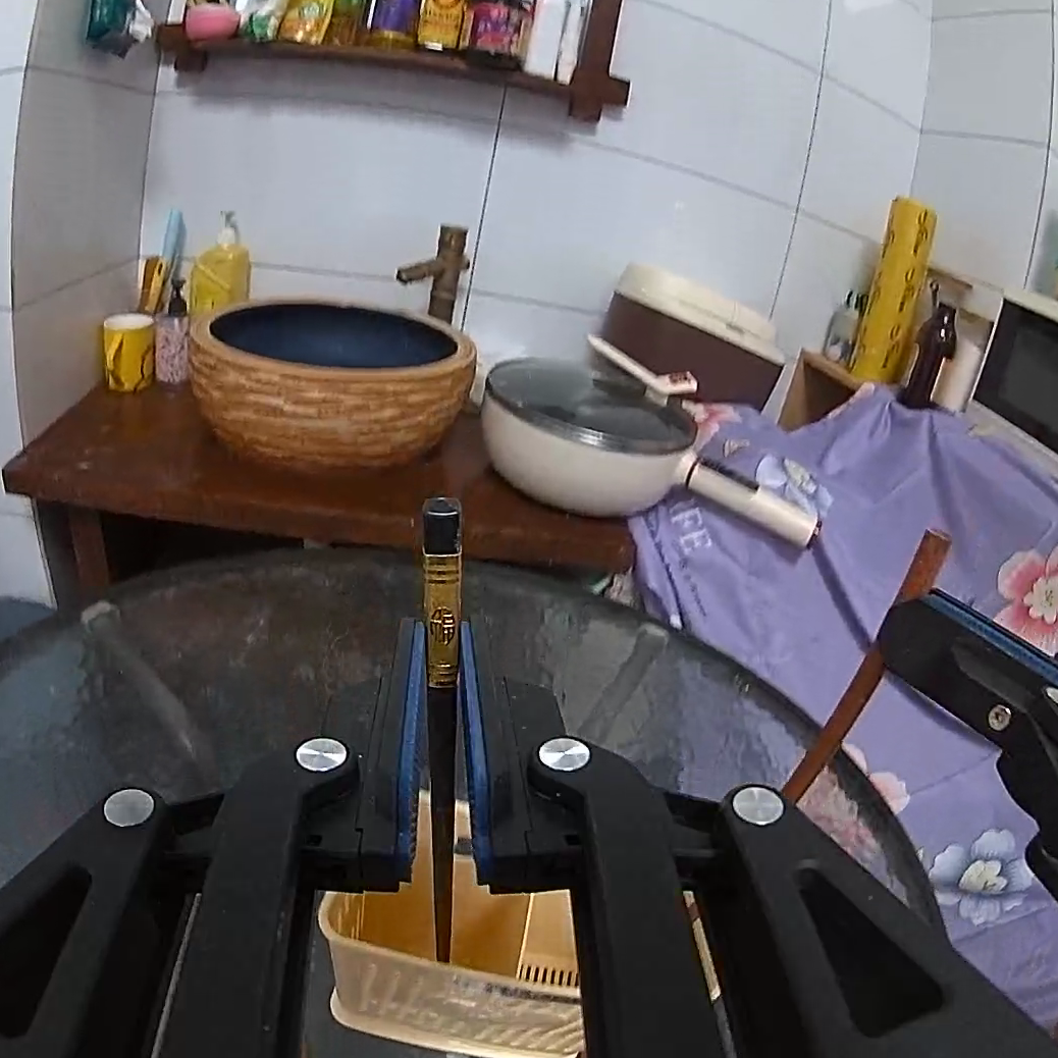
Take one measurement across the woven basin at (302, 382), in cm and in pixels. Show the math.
Actual size ≈ 33.5 cm
Edge pixels: (190, 368), (460, 407)
Size in pixels = √((460 − 190)² + (407 − 368)²) = 273 px
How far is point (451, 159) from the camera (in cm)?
95.0
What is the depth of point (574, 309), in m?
1.078
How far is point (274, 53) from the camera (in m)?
0.793
